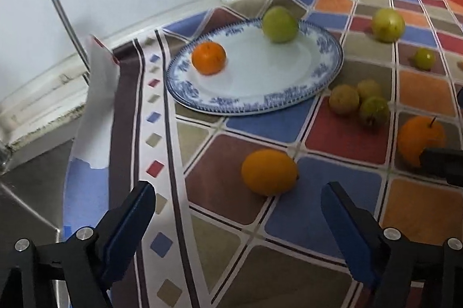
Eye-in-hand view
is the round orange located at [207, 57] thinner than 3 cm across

no

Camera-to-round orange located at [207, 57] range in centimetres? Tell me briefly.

The round orange located at [207, 57] sits about 27.7 cm away.

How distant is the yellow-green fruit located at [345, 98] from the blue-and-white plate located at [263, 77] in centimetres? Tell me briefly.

It's about 10.4 cm.

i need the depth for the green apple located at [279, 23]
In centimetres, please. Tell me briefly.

About 29.7 cm from the camera.

